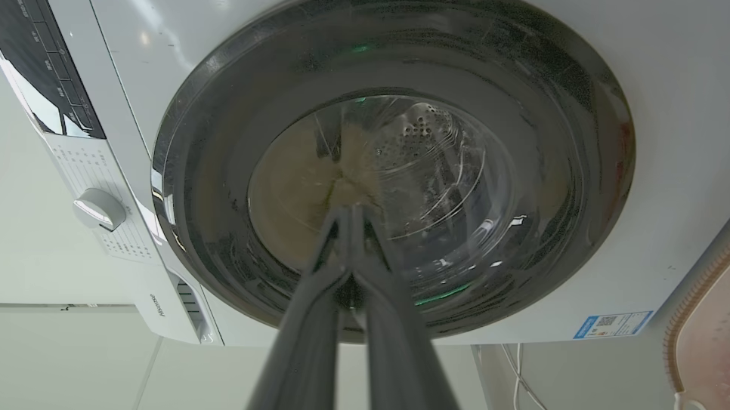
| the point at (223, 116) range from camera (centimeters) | 32.1 |
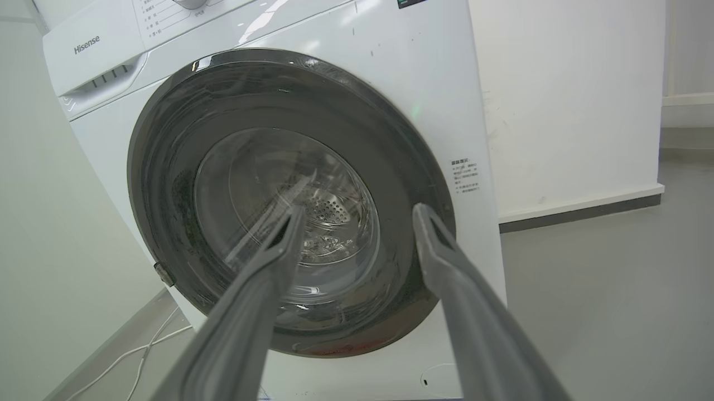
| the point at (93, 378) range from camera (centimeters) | 95.9 |
